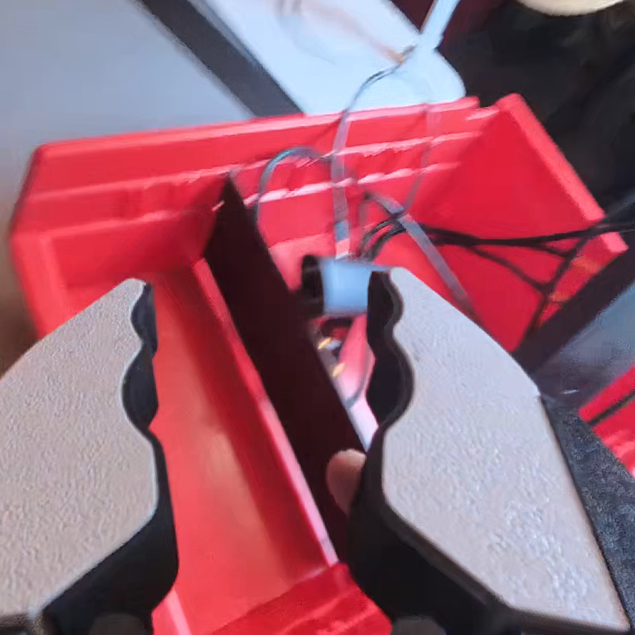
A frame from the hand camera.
[request] Tell me whether the spot at 529,414 is closer to the camera than the spot at 342,400.
[reply] Yes.
[request] For this image, determine the depth of the spot at 71,226. Answer in mm.
[reply] 255 mm.
[request] Please tell me the depth of the spot at 103,212 as seen from the camera. Answer in mm.
[reply] 258 mm.
[request] Camera distance of the spot at 400,460? Answer in mm.
[reply] 81 mm.
[request] quick q: the spot at 226,307 under 770 mm from the cam?
[reply] Yes.
[request] I'd like the distance from the camera to the spot at 409,248. Answer in mm.
[reply] 413 mm.
